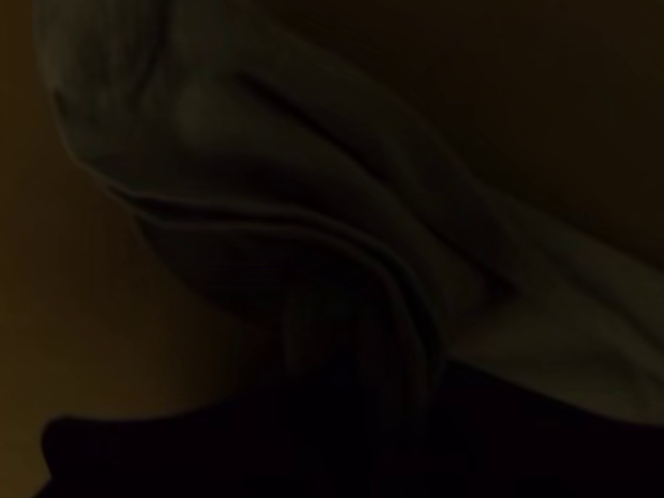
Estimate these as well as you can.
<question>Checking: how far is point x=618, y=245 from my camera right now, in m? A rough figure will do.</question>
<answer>About 0.22 m</answer>
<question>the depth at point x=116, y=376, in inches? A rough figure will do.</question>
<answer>About 6 in</answer>
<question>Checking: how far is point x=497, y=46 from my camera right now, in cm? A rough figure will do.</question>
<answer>About 23 cm</answer>
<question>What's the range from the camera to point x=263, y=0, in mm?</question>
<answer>About 179 mm</answer>
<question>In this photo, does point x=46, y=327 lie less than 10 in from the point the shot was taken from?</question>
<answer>Yes</answer>
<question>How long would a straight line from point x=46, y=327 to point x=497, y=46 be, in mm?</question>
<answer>About 246 mm</answer>
